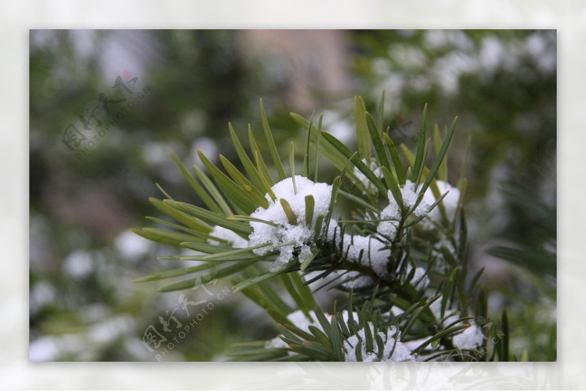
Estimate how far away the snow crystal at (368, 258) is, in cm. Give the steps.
Edge pixels: (358, 235), (358, 288)
Real size ≈ 2.4 cm
Apparent size = 288 - 235 = 53 px
Focal length ≈ 2790 px
Depth = focal length * real size / apparent size = 2790 * 2.4 / 53 = 126.3 cm
